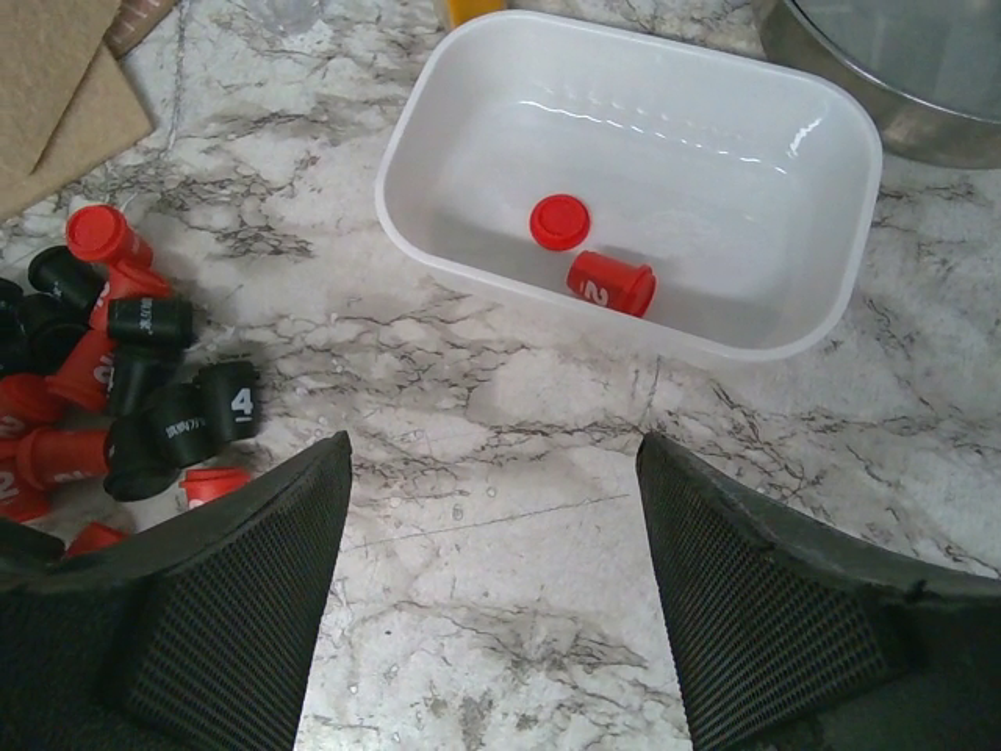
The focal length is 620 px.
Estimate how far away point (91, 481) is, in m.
0.366
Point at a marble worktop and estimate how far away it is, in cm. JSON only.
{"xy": [516, 628], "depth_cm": 32.4}
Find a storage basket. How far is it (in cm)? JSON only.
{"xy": [712, 165], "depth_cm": 37.4}
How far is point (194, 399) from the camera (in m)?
0.347
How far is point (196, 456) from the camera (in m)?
0.343
